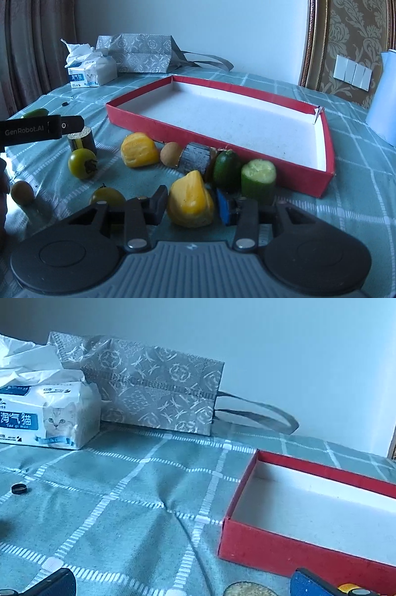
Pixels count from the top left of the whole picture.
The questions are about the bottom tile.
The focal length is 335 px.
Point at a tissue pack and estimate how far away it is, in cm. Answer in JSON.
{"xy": [45, 413], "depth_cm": 37.0}
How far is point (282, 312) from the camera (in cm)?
65.8
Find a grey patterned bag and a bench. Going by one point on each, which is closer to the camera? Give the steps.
Grey patterned bag: at (152, 390), depth ≈ 49.1 cm
Bench: at (108, 516), depth ≈ 27.5 cm
Comparison: 27.5 < 49.1
Closer to the camera: bench
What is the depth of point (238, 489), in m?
0.287
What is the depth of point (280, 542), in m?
0.219
